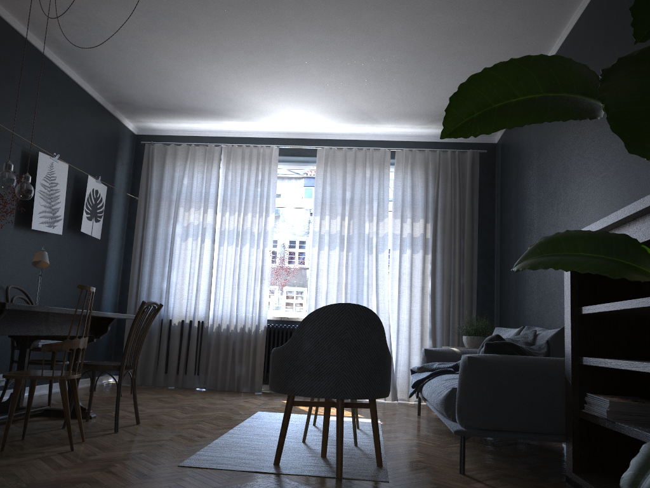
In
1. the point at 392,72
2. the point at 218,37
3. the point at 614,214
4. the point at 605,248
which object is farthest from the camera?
the point at 392,72

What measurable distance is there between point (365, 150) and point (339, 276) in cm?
145

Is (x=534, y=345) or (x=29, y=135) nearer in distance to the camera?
(x=534, y=345)

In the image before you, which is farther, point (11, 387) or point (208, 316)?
point (208, 316)

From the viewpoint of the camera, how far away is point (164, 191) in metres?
6.56

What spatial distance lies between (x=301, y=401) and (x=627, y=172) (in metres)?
2.16

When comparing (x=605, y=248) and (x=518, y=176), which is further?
(x=518, y=176)

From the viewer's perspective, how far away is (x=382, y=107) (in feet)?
19.0

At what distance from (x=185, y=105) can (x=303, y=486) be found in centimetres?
463

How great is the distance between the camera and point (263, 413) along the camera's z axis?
456 cm

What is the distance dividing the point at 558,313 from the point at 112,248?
4.71 meters

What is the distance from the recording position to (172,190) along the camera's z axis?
21.5 ft

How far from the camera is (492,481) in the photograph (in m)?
2.69

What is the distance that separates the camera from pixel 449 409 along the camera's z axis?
3107 mm

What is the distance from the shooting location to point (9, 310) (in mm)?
2957

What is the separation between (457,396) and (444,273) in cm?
332

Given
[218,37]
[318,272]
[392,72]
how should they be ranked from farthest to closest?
[318,272], [392,72], [218,37]

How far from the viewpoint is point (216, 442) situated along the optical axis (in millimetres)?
3271

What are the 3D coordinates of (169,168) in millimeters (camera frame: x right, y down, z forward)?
(-1814, -980, 6550)

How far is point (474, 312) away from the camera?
606cm

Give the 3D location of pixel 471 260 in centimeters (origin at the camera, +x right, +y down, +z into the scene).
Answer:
(159, 8, 611)

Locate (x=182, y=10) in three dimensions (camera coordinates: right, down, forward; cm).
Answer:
(-107, -181, 421)

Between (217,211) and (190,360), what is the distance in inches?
66.7
